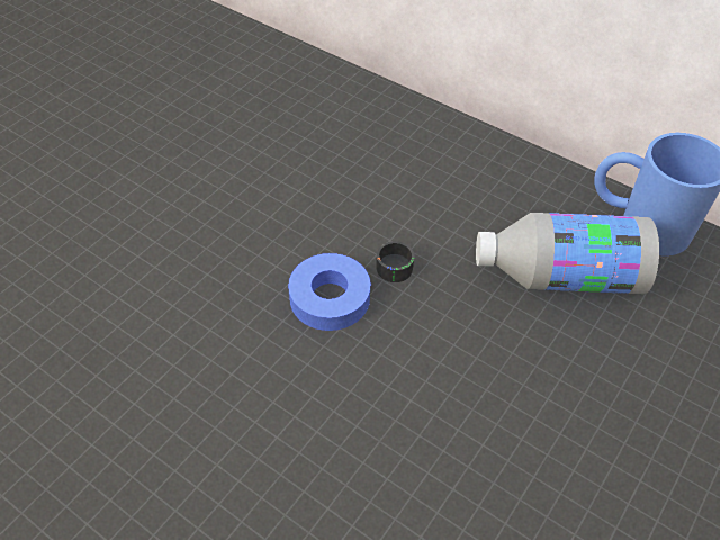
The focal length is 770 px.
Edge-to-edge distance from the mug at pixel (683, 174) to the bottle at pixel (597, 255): 1.0 centimeters
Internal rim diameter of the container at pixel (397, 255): 2.9 centimeters
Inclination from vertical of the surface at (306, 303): 89°
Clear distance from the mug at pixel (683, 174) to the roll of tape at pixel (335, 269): 23.4 centimeters
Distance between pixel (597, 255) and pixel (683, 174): 15.1 centimeters
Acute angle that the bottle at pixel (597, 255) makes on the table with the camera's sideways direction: 3°
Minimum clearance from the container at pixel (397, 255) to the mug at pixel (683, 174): 18.6 centimeters
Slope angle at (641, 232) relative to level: 5°
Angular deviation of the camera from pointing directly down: 39°
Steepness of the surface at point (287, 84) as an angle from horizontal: 0°
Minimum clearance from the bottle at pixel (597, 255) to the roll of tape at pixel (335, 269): 9.5 centimeters
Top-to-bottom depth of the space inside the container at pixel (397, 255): 1.5 centimeters
